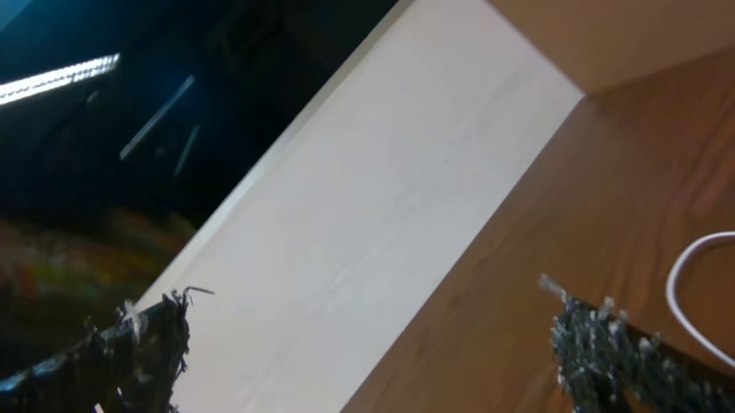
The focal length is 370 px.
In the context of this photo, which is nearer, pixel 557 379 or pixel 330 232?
pixel 557 379

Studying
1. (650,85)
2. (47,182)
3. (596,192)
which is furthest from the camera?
(47,182)

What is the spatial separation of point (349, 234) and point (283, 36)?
751mm

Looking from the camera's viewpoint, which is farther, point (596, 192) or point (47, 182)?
point (47, 182)

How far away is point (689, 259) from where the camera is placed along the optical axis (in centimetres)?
31.8

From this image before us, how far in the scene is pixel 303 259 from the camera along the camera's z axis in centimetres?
62.5

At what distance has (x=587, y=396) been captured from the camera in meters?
0.08

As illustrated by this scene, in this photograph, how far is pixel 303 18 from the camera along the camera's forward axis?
42.17 inches

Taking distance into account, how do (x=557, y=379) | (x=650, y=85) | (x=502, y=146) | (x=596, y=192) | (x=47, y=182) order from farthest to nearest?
(x=47, y=182), (x=502, y=146), (x=650, y=85), (x=596, y=192), (x=557, y=379)

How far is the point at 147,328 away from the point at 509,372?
40.2 cm

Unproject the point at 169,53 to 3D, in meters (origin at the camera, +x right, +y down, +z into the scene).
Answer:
(-0.576, -0.449, 1.095)

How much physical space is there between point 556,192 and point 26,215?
1.33 metres

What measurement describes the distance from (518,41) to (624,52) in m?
0.17

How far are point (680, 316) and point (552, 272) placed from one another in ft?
0.51

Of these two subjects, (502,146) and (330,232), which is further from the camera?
(502,146)

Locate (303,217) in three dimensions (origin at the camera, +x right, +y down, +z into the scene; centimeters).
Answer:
(-10.1, 2.1, 62.5)

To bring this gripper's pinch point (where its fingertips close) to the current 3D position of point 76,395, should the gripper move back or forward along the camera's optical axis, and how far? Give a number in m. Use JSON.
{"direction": "back", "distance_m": 0.030}

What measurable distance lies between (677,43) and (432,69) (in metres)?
0.35

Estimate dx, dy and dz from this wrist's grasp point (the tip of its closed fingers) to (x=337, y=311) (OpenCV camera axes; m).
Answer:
(-0.046, 0.147, 0.539)

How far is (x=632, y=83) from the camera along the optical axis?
59.6 centimetres

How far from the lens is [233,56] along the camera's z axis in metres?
1.12

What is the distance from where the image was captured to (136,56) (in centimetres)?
107.4

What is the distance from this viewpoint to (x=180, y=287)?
0.59m

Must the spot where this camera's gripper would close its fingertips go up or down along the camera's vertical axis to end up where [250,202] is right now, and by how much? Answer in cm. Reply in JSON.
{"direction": "up", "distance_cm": 3.9}

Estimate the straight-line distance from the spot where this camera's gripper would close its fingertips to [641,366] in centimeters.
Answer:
5.8

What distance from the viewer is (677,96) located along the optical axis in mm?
479

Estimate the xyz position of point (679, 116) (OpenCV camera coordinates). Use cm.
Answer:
(38.6, -10.8, 45.1)
